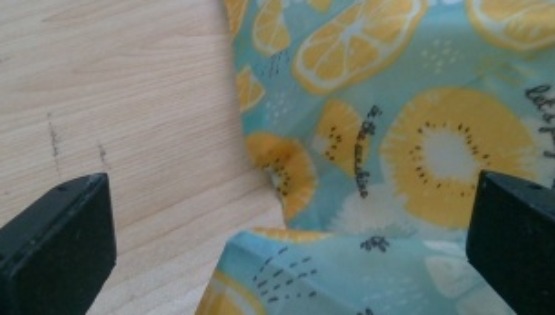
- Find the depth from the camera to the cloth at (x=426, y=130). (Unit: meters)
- 0.136 m
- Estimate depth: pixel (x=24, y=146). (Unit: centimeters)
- 18.3 cm
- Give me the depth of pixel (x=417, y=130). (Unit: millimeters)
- 138 mm
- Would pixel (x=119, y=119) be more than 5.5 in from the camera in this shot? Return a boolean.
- True
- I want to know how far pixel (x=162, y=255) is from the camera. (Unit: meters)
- 0.154 m
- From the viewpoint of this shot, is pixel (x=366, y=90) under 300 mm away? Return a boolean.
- True
